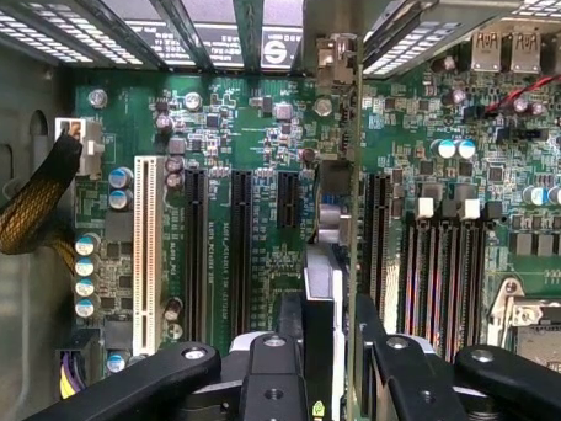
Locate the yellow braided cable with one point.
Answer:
(36, 211)

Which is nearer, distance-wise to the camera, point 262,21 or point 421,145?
point 262,21

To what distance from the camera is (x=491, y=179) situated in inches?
8.85

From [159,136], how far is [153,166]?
0.019 m

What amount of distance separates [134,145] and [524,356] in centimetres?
20.9

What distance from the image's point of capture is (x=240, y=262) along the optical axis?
0.222m

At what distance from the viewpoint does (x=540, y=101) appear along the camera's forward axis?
0.221 m

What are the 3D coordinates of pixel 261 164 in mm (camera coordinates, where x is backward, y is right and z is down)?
(-220, -9, -21)

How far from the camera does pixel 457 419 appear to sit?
3.19 inches

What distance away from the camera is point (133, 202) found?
21.5 centimetres

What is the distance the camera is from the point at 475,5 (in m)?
0.110

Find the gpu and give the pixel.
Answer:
[325,277]

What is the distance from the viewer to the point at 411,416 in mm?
82

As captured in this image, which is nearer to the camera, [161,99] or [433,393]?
[433,393]

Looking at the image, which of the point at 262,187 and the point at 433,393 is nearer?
the point at 433,393

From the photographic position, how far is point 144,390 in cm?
9.3

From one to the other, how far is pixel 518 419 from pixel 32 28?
160 mm

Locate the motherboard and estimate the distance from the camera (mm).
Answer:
(238, 128), 218 mm

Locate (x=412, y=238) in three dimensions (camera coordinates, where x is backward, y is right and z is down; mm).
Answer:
(-224, 61, 13)

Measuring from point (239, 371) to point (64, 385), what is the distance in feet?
0.396
